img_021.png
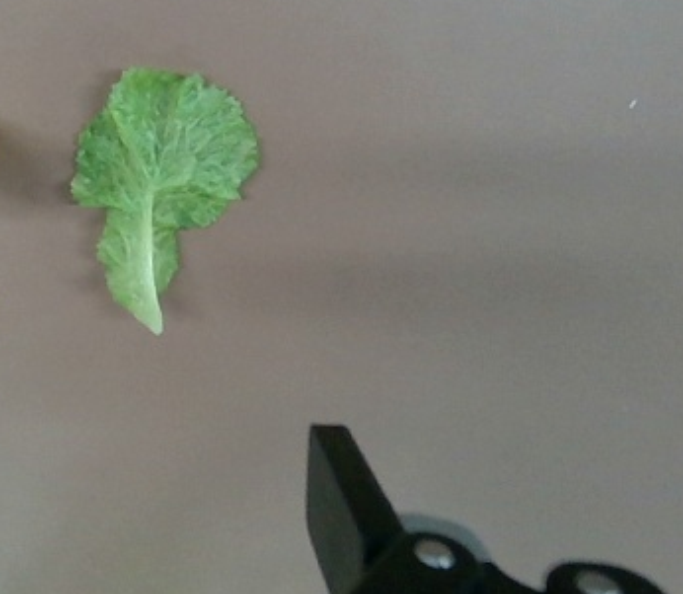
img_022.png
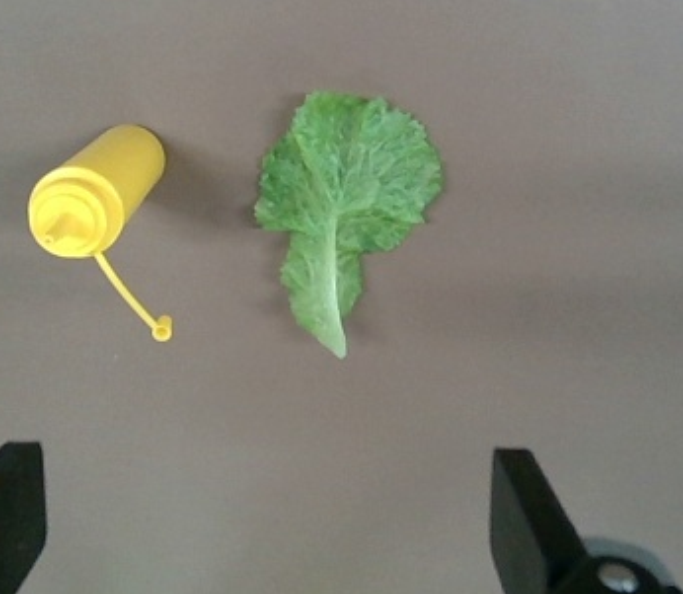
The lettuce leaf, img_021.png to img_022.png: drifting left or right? right
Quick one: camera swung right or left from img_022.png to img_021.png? right
